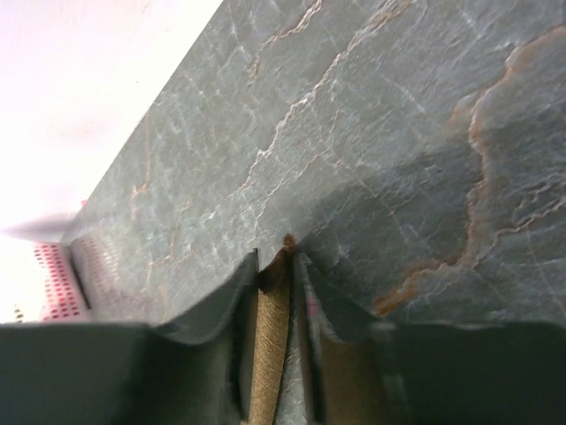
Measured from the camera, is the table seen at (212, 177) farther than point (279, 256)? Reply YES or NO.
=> YES
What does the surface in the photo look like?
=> It is a dark grey, stone-like surface with brown and pale veins.
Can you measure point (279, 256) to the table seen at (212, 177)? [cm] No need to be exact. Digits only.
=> 7
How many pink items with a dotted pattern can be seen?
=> There is one, at the left edge of the photo.
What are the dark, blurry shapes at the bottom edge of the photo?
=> The gripper's fingers
